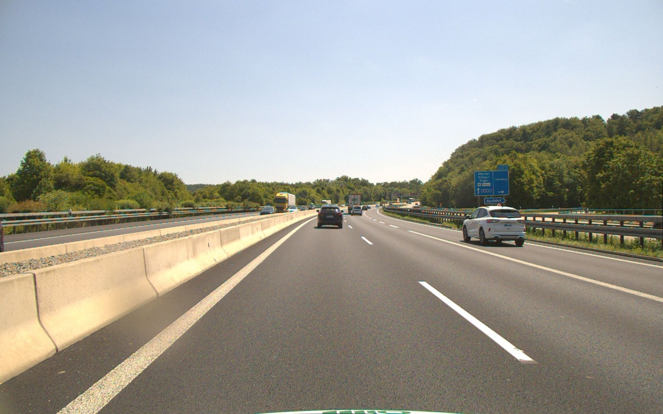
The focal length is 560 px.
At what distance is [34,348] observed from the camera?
5331 millimetres

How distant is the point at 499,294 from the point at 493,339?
3.77m

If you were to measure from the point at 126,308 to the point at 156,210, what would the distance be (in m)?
55.7

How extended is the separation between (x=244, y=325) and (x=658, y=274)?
11224mm

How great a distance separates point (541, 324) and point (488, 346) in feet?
5.06

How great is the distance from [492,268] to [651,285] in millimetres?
3834

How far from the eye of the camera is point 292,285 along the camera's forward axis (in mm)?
11033

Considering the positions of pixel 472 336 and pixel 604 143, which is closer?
pixel 472 336

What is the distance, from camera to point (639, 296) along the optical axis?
398 inches

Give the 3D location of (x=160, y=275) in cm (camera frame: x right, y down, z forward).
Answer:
(-313, 122, 988)

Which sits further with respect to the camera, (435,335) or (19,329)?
(435,335)

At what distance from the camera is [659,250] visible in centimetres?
1866

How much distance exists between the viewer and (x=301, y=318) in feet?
25.2

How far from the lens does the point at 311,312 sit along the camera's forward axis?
26.9ft

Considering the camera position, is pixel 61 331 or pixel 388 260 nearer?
pixel 61 331

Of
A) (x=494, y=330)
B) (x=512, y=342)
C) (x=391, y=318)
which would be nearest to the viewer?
(x=512, y=342)

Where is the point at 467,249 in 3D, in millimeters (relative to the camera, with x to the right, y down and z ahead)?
(4985, 1657, 21315)

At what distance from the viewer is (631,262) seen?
55.8 feet

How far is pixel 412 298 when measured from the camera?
948 centimetres

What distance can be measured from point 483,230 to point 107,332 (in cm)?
1998

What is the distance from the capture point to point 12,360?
194 inches

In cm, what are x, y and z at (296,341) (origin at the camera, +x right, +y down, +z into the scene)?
(-46, 151, 640)

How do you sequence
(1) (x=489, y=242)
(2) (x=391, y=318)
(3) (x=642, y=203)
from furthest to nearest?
(3) (x=642, y=203), (1) (x=489, y=242), (2) (x=391, y=318)
